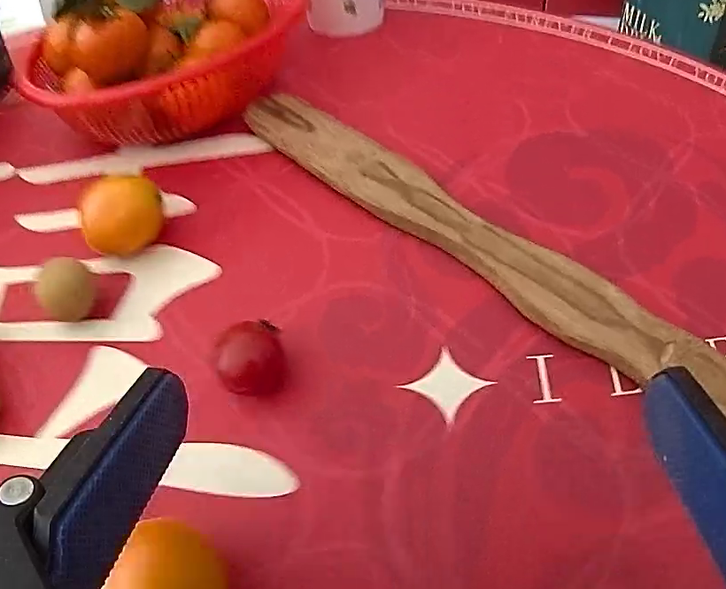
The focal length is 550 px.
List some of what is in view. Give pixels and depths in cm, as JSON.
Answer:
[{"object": "wooden back scratcher", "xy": [515, 269], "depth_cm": 18.9}, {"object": "red table mat", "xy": [515, 542], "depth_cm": 14.0}]

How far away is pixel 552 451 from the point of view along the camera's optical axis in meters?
0.16

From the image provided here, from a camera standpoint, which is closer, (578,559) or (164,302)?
(578,559)

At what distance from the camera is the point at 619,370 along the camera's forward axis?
16.9cm

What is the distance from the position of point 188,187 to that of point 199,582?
0.578ft

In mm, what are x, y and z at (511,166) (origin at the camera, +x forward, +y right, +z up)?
(234, 67, 57)

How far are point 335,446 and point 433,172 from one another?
0.13 m

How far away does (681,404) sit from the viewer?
0.295ft

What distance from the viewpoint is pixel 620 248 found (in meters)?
0.20

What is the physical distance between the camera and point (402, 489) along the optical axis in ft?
0.50

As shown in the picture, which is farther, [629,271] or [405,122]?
[405,122]

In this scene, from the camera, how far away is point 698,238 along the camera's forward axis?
0.658 feet

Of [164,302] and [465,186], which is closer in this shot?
[164,302]

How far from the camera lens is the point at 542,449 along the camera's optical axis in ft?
0.52

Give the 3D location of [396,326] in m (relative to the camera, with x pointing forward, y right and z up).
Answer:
(0.188, 0.011, -0.011)

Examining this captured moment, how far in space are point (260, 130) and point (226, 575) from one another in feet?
0.64

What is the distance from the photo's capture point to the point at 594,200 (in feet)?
0.72

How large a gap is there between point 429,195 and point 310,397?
9.4 cm
